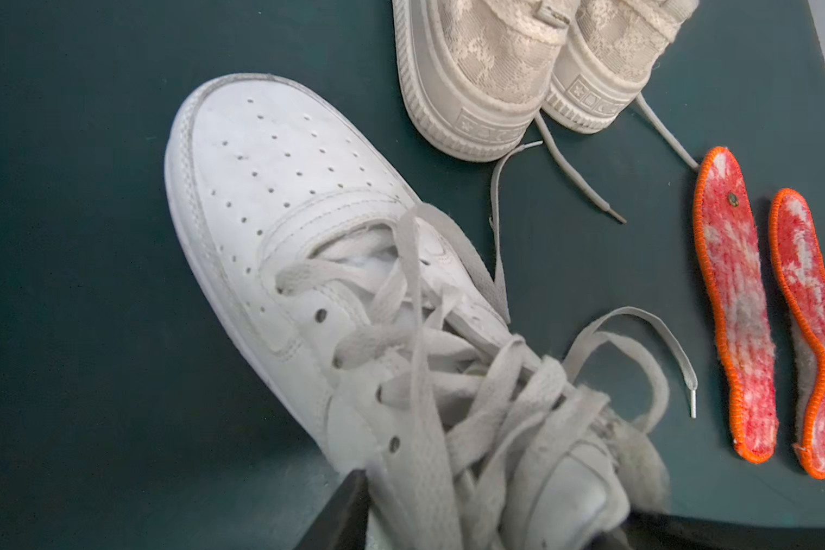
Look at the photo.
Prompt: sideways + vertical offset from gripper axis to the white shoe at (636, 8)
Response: Right: 9.3 cm, then up: 12.6 cm

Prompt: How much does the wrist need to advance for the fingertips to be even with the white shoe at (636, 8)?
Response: 17.0 cm

